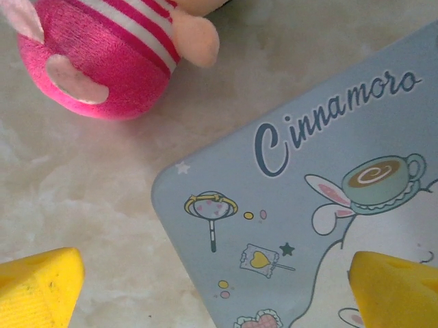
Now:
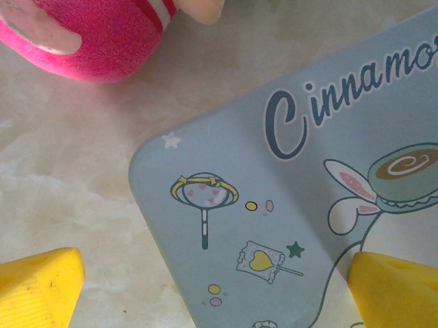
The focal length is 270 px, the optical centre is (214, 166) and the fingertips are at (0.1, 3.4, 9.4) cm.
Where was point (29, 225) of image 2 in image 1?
[65, 243]
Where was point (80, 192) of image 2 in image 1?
[108, 212]
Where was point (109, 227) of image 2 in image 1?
[134, 241]
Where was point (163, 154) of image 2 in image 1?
[176, 179]
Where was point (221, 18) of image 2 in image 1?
[217, 61]
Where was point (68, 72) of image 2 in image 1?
[97, 114]
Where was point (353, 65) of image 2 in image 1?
[322, 99]
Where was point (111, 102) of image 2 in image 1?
[130, 134]
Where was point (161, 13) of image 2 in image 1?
[169, 62]
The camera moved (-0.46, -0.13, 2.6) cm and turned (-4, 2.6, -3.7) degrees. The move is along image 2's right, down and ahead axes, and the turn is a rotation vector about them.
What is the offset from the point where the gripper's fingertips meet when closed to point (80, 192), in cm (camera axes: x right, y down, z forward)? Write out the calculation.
Match in image 1: (108, 212)
Lens distortion: small, but the shift is too small to rely on once the turn is undone
Depth ≈ 16.3 cm
Right of the camera = (x - centre x) · depth / focal length = (80 - 214) · 16.3 / 270 = -8.1 cm
Down from the camera = (y - centre y) · depth / focal length = (192 - 166) · 16.3 / 270 = 1.6 cm
Offset = (right, down, depth) - fingertips = (-8.1, 1.6, 16.3) - (0.1, 3.4, 9.4) = (-8.2, -1.8, 6.9) cm
Between the fingers? no
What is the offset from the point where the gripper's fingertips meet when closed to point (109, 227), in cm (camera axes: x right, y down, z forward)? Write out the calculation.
Match in image 1: (134, 241)
Lens distortion: small, but the shift is too small to rely on once the turn is undone
Depth ≈ 16.3 cm
Right of the camera = (x - centre x) · depth / focal length = (109 - 214) · 16.3 / 270 = -6.3 cm
Down from the camera = (y - centre y) · depth / focal length = (227 - 166) · 16.3 / 270 = 3.7 cm
Offset = (right, down, depth) - fingertips = (-6.3, 3.7, 16.3) - (0.1, 3.4, 9.4) = (-6.4, 0.3, 6.9) cm
Between the fingers? no
